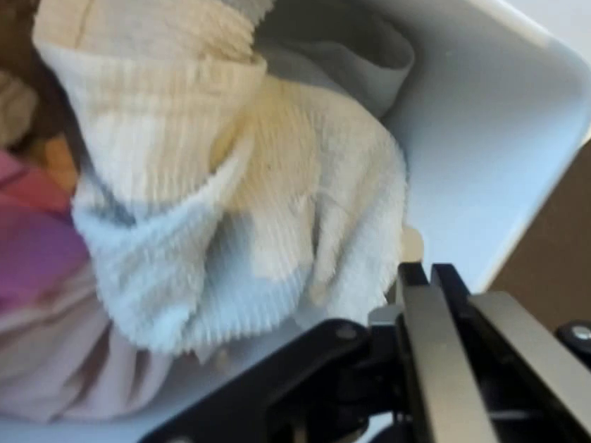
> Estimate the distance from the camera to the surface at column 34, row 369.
Its depth is about 283 millimetres.
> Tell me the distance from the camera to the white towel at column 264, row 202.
Close to 240 millimetres.
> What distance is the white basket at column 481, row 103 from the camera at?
I'd say 236 millimetres.
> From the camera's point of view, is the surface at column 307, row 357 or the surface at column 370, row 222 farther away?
The surface at column 370, row 222 lies farther out.
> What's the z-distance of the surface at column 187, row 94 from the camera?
200 millimetres or so.
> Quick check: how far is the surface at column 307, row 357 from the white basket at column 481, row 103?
Roughly 177 millimetres.
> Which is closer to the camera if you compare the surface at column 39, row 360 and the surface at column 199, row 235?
Closer: the surface at column 199, row 235
